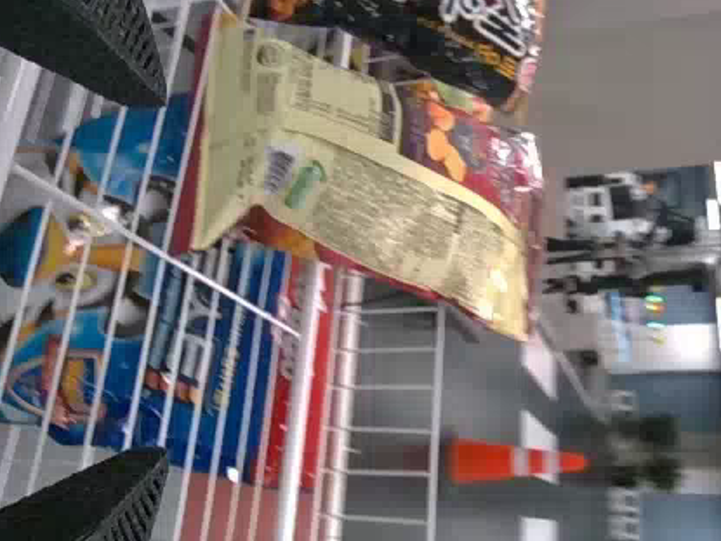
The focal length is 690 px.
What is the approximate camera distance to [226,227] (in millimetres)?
360

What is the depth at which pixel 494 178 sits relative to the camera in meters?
0.439

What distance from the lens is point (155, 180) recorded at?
48.4cm

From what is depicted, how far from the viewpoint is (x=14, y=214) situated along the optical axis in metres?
0.483

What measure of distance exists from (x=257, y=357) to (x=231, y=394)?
1.15 inches

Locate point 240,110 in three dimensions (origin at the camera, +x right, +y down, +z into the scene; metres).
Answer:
(-0.063, -0.086, 0.375)

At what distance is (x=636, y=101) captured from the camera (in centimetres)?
201.1

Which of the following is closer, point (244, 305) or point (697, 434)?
point (244, 305)

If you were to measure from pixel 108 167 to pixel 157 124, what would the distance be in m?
0.044

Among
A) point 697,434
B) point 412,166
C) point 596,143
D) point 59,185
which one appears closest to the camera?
point 412,166

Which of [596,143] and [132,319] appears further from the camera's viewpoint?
[596,143]

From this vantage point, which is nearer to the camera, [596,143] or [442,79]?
[442,79]

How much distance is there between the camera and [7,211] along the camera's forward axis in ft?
1.593

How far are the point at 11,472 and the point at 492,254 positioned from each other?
422mm

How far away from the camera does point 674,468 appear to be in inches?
257.33

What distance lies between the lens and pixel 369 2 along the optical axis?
1.487 feet

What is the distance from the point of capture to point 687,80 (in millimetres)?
1906

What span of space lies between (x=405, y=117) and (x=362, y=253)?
8.5 cm

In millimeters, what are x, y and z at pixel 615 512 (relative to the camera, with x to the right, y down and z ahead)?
(2584, 2459, 6669)

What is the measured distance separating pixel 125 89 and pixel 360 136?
233 mm

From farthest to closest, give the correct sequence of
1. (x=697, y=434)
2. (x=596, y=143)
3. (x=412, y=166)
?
(x=697, y=434) > (x=596, y=143) > (x=412, y=166)

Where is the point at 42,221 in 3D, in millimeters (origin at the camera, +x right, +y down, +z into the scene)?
(-206, -32, 472)

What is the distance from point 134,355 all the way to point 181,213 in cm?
12.0
